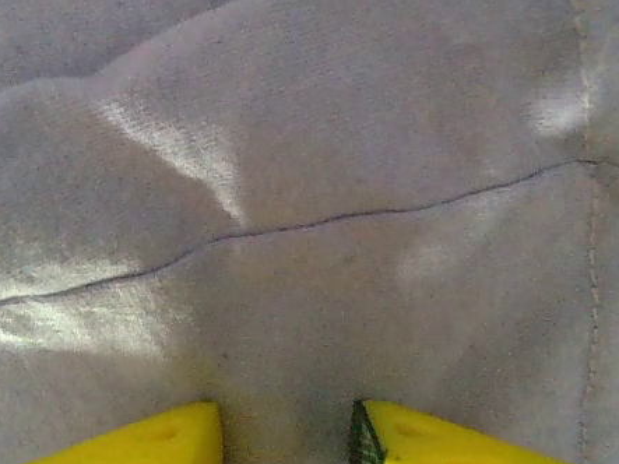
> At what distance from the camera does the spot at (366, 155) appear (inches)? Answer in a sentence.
The camera is separated from the spot at (366, 155) by 3.1 in.
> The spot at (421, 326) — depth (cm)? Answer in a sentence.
The spot at (421, 326) appears at a camera distance of 8.9 cm.
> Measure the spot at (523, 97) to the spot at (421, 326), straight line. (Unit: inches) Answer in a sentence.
distance from the spot at (523, 97) to the spot at (421, 326) is roughly 1.5 in
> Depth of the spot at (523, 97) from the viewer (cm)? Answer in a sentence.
The range from the camera to the spot at (523, 97) is 7.9 cm.
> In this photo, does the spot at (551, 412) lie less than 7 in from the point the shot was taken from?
yes
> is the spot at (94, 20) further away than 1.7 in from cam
yes
